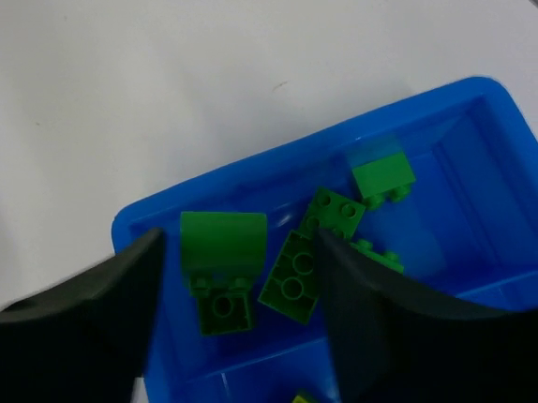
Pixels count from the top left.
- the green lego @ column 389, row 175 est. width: 0.032 metres
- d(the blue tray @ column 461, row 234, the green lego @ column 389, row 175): 0.060 metres
